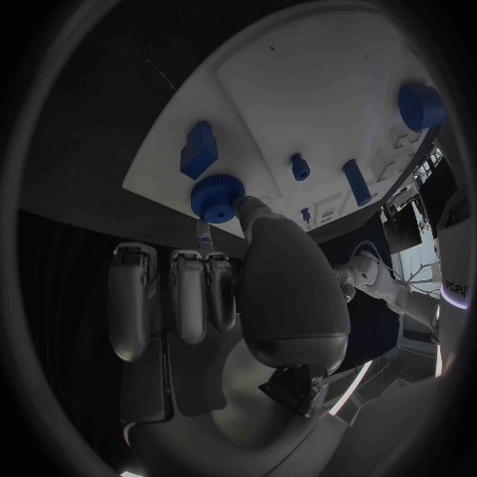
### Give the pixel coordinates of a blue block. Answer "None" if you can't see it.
column 198, row 150

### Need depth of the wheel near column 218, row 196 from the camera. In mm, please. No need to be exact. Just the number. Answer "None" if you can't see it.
122

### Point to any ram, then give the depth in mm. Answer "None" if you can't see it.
None

